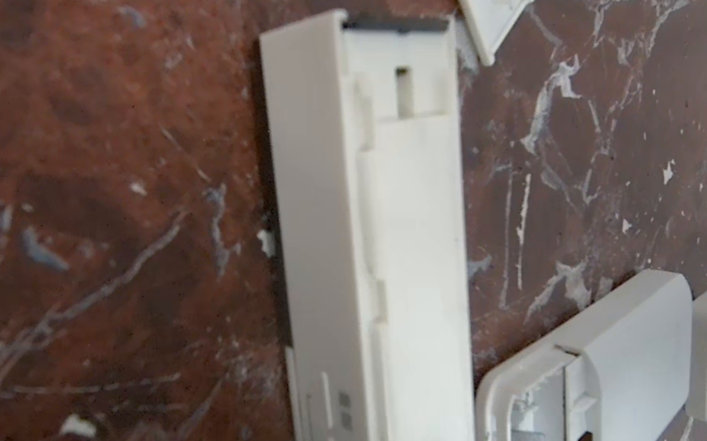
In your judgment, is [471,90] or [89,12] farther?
[471,90]

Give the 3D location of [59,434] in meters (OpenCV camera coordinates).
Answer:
(-0.042, 0.028, 0.071)

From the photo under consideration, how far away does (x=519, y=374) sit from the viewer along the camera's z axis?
153 mm

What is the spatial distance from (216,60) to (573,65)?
13.3cm

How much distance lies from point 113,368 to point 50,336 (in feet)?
0.035

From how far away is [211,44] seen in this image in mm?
86

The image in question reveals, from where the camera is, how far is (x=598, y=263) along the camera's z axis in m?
0.205

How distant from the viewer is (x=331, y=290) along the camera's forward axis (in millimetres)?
87

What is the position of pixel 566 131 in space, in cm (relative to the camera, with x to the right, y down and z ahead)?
(6.6, -2.6, 18.1)

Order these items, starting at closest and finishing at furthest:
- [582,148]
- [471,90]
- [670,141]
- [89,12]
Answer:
[89,12] < [471,90] < [582,148] < [670,141]

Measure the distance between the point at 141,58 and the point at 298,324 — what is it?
4.8 cm

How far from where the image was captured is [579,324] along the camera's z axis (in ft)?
0.591

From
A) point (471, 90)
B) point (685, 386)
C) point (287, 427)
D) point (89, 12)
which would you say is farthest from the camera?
point (685, 386)

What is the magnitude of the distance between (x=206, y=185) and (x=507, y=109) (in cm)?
9.7

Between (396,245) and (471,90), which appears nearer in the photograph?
(396,245)

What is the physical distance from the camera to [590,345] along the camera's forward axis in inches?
6.57

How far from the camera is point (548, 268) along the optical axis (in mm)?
177

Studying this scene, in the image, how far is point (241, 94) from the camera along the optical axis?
0.091m

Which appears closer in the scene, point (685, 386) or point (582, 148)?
point (582, 148)

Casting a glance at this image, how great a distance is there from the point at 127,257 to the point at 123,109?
0.020 metres

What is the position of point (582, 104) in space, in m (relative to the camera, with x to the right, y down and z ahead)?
(0.073, -0.036, 0.188)

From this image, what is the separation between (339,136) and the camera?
0.080 metres

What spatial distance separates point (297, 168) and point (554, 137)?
114 mm
